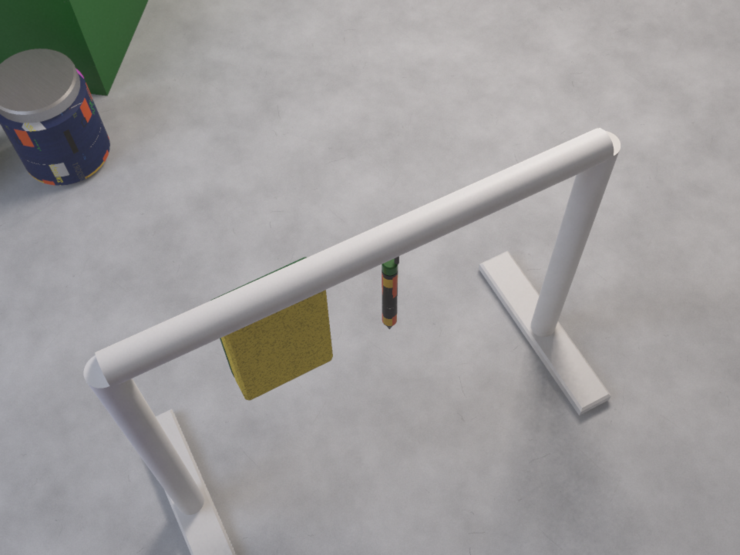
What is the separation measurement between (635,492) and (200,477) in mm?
344

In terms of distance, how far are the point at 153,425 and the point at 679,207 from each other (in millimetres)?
540

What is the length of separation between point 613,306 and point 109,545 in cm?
46.5

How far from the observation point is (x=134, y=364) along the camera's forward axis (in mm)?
474

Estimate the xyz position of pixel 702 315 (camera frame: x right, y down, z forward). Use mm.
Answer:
(292, 33, 781)

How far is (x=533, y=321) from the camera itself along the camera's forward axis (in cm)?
75.4

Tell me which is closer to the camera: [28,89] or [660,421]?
[660,421]

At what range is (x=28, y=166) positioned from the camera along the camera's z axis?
841 mm

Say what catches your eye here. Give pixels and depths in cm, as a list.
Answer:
- pen [389, 293]: 56.7 cm

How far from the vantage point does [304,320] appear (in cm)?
54.3

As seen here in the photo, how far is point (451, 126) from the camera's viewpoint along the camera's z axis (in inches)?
35.17

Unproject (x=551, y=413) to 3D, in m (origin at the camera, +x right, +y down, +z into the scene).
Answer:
(0.150, 0.113, 0.738)

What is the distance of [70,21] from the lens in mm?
833

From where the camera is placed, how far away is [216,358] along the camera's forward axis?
0.768 metres

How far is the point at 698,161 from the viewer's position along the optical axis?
2.841ft

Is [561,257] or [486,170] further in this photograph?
[486,170]

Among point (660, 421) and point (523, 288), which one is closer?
point (660, 421)

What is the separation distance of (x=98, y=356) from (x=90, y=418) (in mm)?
293
